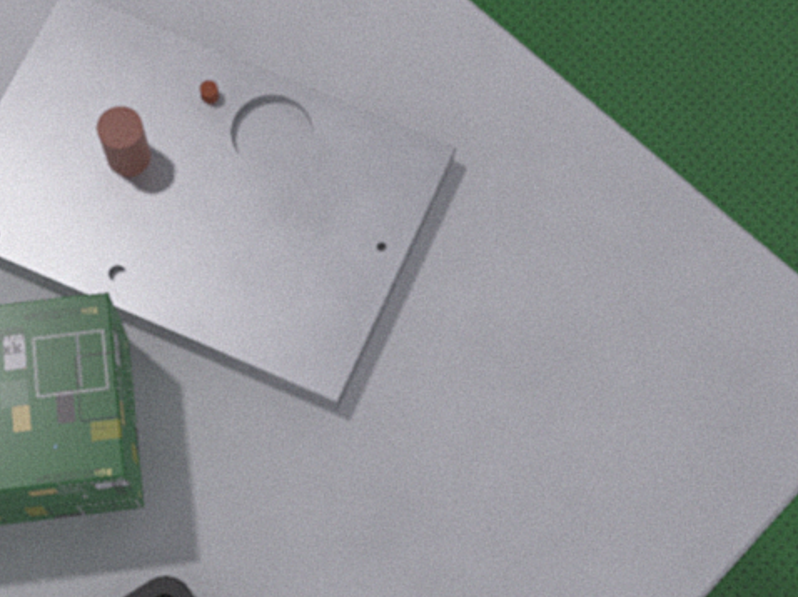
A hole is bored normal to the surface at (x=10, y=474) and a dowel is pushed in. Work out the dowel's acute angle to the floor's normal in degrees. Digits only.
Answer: 0
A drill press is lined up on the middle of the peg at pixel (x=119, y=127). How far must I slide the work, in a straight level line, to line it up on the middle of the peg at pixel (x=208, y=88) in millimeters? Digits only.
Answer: 45
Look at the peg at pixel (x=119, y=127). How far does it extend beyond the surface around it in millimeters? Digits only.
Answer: 29
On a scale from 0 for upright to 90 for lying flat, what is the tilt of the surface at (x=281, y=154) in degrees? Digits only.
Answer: 90
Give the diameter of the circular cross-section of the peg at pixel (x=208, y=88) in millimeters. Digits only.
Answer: 8
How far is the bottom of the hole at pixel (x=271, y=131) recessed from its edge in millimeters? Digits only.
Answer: 5
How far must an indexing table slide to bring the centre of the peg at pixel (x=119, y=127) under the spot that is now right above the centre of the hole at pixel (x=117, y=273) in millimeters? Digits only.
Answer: 54
